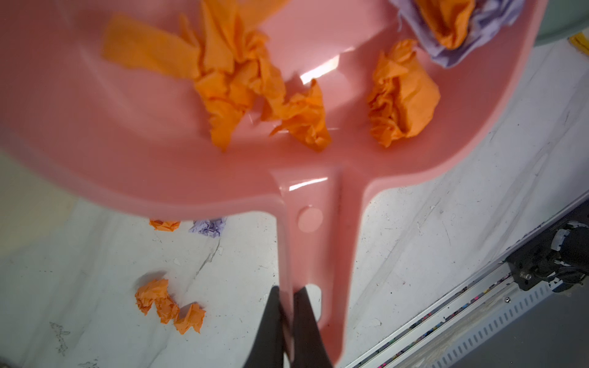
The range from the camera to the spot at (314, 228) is 7 centimeters.
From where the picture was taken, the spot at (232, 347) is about 30 centimeters away.
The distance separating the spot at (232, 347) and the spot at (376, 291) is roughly 23 centimeters.
